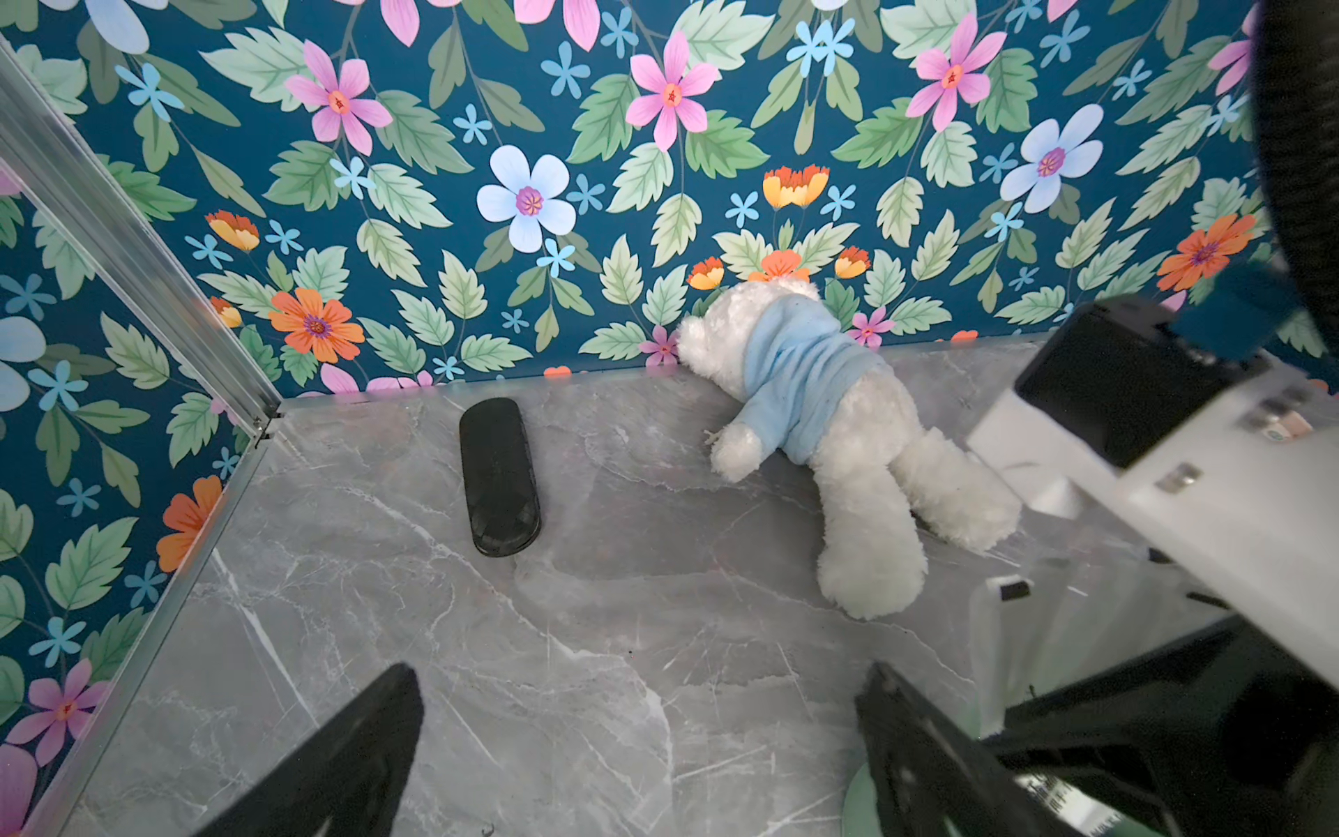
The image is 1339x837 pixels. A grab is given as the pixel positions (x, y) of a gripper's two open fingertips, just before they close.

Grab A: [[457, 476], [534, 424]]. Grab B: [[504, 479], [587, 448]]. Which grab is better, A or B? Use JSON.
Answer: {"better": "A", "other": "finger_hits_object"}

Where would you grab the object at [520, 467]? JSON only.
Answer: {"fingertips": [[459, 492], [546, 467]]}

